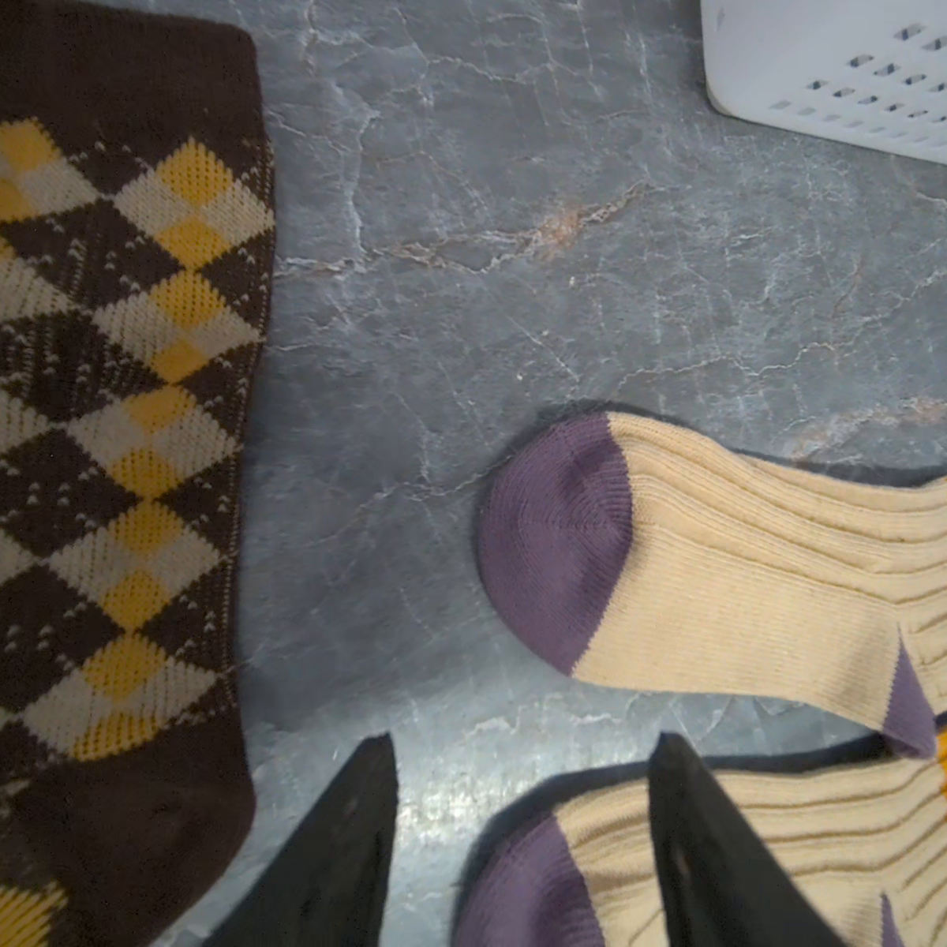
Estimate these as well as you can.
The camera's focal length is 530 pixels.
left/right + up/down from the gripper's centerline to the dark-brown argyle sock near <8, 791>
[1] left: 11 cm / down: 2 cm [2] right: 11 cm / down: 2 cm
1
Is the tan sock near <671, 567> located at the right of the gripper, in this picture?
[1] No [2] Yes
2
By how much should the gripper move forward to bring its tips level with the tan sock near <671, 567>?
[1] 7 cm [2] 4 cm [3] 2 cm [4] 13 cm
1
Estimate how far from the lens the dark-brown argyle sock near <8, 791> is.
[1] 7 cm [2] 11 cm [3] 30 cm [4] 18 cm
2
